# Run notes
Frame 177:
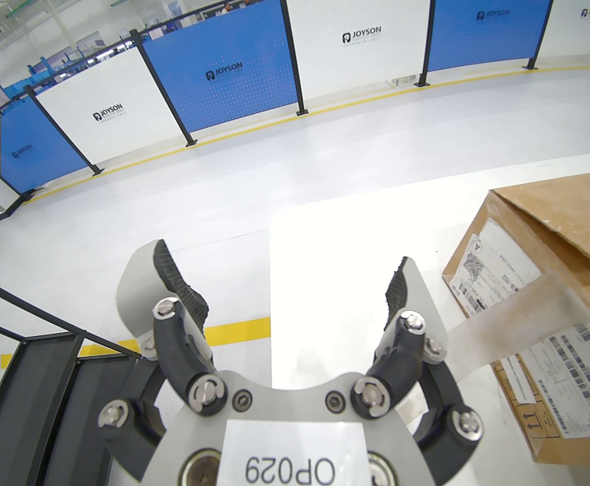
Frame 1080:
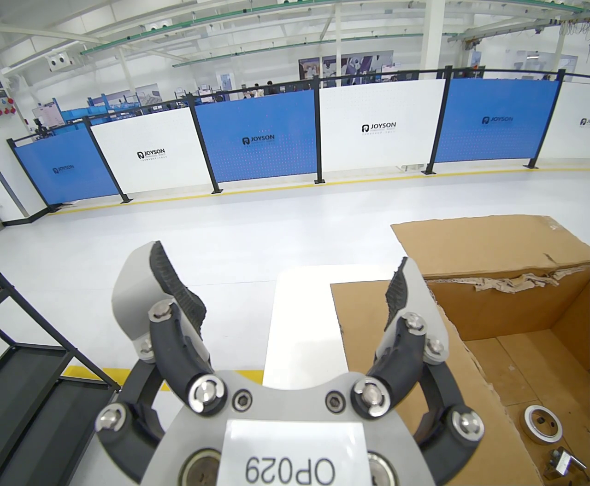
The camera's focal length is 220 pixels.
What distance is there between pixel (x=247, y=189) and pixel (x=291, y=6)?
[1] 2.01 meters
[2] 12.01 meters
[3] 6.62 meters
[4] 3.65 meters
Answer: 3
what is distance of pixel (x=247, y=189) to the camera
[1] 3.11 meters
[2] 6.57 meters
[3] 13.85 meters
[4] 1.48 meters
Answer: 1
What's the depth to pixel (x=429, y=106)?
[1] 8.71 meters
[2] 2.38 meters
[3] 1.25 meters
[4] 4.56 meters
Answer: 2
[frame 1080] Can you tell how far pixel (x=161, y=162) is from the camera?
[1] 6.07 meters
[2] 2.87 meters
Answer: 2
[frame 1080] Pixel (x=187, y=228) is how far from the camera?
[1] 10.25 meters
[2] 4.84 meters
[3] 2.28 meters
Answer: 3
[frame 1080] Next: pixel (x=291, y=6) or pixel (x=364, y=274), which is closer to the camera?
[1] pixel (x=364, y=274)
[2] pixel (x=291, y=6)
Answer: 1
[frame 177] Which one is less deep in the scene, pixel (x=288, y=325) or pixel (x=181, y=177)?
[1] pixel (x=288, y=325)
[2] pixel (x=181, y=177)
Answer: 1
